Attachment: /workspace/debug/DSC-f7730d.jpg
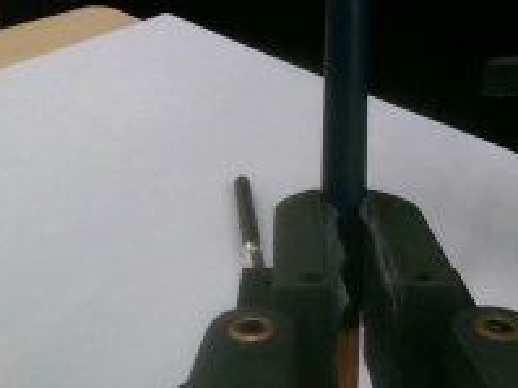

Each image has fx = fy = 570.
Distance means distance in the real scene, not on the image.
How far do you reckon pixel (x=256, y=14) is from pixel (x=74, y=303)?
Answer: roughly 100.9 centimeters
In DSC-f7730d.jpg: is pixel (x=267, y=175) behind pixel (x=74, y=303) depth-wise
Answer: yes
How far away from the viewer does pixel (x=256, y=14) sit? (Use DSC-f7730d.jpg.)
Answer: roughly 120.9 centimeters
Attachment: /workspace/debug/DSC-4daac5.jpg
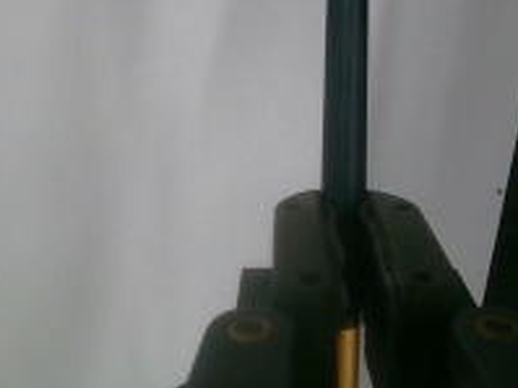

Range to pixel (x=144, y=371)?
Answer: roughly 18.2 centimeters
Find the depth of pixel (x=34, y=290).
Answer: roughly 18.3 centimeters
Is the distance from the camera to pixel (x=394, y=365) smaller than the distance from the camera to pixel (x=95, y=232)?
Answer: yes
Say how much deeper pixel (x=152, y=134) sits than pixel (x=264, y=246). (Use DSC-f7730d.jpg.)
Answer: roughly 8.5 centimeters
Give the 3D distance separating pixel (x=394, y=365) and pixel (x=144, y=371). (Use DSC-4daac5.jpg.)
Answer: roughly 12.4 centimeters
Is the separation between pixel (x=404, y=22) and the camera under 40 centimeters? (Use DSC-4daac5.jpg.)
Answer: yes
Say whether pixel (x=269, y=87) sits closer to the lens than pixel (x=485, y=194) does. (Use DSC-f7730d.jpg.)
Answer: no
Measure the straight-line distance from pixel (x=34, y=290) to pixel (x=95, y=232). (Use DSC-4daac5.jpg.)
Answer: roughly 2.6 centimeters
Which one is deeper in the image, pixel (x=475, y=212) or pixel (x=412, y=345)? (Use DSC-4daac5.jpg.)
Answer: pixel (x=475, y=212)
